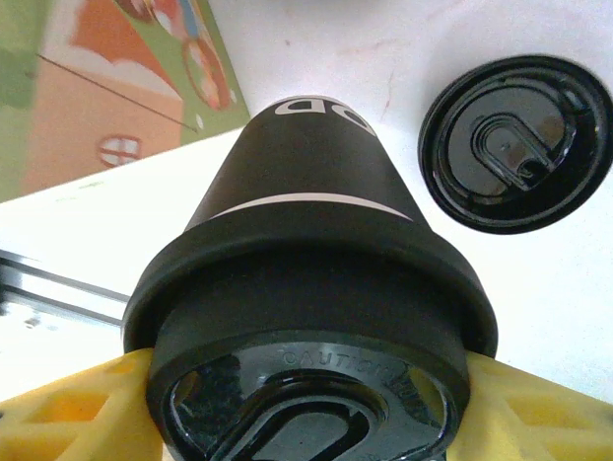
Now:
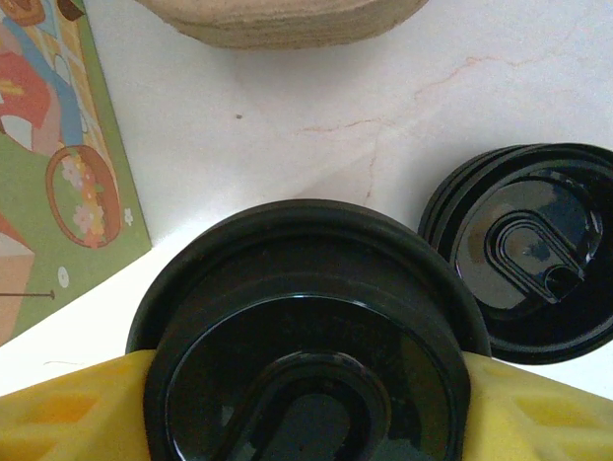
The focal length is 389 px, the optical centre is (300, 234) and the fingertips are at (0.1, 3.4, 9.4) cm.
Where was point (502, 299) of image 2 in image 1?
[484, 186]
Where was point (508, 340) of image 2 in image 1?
[488, 217]
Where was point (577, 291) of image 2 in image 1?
[546, 181]
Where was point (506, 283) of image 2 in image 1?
[487, 173]
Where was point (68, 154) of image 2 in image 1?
[192, 43]
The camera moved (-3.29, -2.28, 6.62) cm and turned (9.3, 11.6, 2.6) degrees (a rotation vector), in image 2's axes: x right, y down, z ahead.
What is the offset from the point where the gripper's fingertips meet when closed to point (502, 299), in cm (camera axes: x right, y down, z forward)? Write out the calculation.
Same point in image 1: (484, 186)
Lens distortion: small
Corrected for the turn = (484, 186) rotated by (-9.3, -11.6, -2.6) degrees = (393, 245)
Parallax in x = 393 - 502 = -109 px
Pixels from centre = 393 - 300 = 93 px
Depth = (focal length * move right - pixels from centre * move ahead) / parallax = (389 * (-3.29) - 93 * 6.62) / (-109) = (-1279.81 - 615.66) / (-109) = -1895.47 / (-109) = 17.4 cm
Right of the camera = (x - centre x) * depth / focal length = (502 - 300) * 17.4 / 389 = 9.0 cm
Down from the camera = (y - centre y) * depth / focal length = (299 - 234) * 17.4 / 389 = 2.9 cm
Offset = (right, down, depth) - fingertips = (9.0, 2.9, 17.4) - (0.1, 3.4, 9.4) = (8.9, -0.5, 8.0) cm
Is that point where the fingertips would close? no
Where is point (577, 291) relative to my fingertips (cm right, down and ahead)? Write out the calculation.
Same point in image 1: (546, 181)
Lens distortion: small
Corrected for the turn = (546, 181) rotated by (-9.3, -11.6, -2.6) degrees = (444, 238)
Parallax in x = 444 - 577 = -133 px
Pixels from centre = 444 - 300 = 144 px
Depth = (focal length * move right - pixels from centre * move ahead) / parallax = (389 * (-3.29) - 144 * 6.62) / (-133) = (-1279.81 - 953.28) / (-133) = -2233.09 / (-133) = 16.8 cm
Right of the camera = (x - centre x) * depth / focal length = (577 - 300) * 16.8 / 389 = 12.0 cm
Down from the camera = (y - centre y) * depth / focal length = (291 - 234) * 16.8 / 389 = 2.5 cm
Offset = (right, down, depth) - fingertips = (12.0, 2.5, 16.8) - (0.1, 3.4, 9.4) = (11.9, -0.9, 7.4) cm
Is that point where the fingertips would close? no
